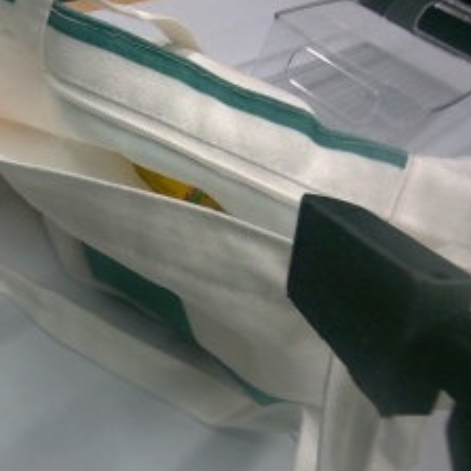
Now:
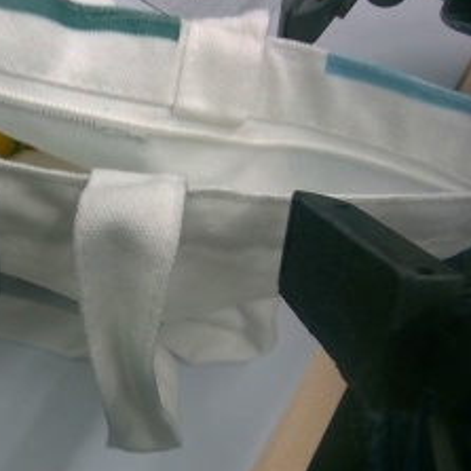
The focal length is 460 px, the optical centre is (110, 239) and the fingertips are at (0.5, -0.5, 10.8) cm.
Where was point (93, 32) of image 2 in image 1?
[337, 151]
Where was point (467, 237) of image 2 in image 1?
out of view
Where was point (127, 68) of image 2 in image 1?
[360, 182]
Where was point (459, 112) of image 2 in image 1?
out of view
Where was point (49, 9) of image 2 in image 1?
[307, 128]
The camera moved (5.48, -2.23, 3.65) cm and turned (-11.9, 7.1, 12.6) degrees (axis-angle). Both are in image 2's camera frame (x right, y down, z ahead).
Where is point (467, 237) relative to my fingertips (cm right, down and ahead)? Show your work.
In image 1: out of view, so can't triangulate
Estimated depth ≈ 13.9 cm
Right of the camera = (x - centre x) * depth / focal length = (467 - 110) * 13.9 / 460 = 10.8 cm
Down from the camera = (y - centre y) * depth / focal length = (237 - 239) * 13.9 / 460 = -0.1 cm
From the fingertips = (right, down, depth) - fingertips = (10.8, -0.1, 13.9) - (0.5, -0.5, 10.8) = (10.3, 0.4, 3.1) cm
Would closing now pinch that exact spot? no
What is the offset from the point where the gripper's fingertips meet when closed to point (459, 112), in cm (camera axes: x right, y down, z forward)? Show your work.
In image 1: out of view, so can't triangulate
Estimated depth ≈ 14.3 cm
Right of the camera ≈ 11.0 cm
Down from the camera ≈ -4.0 cm
From the fingertips = (right, down, depth) - fingertips = (11.0, -4.0, 14.3) - (0.5, -0.5, 10.8) = (10.5, -3.5, 3.5) cm
Would closing now pinch that exact spot? no
